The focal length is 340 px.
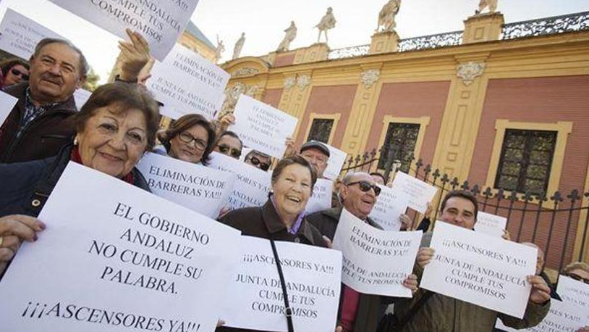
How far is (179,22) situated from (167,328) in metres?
2.36

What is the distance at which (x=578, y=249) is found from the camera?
29.0ft

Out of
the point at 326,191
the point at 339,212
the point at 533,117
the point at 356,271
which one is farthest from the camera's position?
the point at 533,117

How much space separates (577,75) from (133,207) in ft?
44.1

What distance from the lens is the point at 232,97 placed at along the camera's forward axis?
2141 centimetres

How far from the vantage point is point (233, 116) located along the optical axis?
4.44 meters

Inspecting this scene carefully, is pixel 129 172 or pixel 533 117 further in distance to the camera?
pixel 533 117

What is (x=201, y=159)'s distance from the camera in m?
2.86

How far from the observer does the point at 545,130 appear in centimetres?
1067

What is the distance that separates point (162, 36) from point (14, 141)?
1329mm

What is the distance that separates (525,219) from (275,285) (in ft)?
33.7

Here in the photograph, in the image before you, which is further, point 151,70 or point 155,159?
point 151,70

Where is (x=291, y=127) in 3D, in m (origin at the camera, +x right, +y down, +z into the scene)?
(-0.04, -0.54, 4.76)

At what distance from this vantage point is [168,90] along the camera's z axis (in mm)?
3502

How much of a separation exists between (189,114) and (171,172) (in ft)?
1.83

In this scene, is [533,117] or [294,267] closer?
[294,267]

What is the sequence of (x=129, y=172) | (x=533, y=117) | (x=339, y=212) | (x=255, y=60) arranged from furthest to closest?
(x=255, y=60), (x=533, y=117), (x=339, y=212), (x=129, y=172)

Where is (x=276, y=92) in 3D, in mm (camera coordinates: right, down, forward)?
(-1062, -4188, 19438)

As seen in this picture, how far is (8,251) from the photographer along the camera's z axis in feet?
3.52

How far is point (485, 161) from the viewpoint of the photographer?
11289 millimetres

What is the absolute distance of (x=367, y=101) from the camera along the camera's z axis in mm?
15042

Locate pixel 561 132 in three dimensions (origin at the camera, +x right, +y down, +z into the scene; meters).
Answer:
(7.90, -1.00, 10.33)

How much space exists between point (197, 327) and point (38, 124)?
5.19 ft
